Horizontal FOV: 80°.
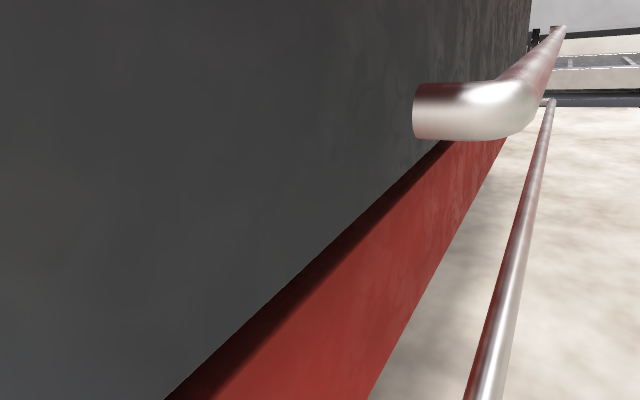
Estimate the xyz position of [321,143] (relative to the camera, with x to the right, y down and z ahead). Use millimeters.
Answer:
(1, -32, 216)

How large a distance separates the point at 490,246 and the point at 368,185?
80.4cm

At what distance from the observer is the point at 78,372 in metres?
0.114

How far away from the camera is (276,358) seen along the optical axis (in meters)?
0.205

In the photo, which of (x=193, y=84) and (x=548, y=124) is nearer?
(x=193, y=84)

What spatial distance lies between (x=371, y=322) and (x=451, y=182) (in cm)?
27.4

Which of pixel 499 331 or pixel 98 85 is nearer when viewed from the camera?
pixel 98 85

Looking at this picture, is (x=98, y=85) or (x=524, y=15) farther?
(x=524, y=15)

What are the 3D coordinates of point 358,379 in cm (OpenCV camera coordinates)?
(3.2, 14.9, 31.5)

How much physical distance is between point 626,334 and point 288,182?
2.516 feet

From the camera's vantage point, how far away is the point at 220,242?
0.157 m

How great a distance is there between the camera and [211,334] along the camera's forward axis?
160 millimetres

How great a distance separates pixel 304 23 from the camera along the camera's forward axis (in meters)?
0.187

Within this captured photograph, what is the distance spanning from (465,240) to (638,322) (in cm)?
38.8

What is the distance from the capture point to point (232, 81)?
0.497ft

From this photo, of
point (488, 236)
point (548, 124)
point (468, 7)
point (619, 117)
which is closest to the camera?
point (468, 7)

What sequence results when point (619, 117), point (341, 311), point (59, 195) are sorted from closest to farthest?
point (59, 195) < point (341, 311) < point (619, 117)

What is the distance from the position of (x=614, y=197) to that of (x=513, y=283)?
1.109m

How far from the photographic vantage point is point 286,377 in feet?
0.710

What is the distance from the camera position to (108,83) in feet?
0.361

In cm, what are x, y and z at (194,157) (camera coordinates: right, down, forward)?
(-4.6, -1.6, 14.0)

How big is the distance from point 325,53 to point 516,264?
274mm

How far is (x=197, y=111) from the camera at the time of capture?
0.139 metres
